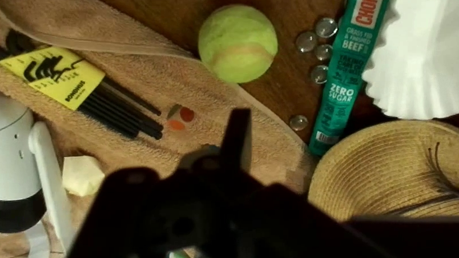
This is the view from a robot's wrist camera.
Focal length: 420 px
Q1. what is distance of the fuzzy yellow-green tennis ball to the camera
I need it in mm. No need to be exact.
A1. 313 millimetres

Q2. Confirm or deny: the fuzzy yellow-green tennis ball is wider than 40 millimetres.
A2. Yes

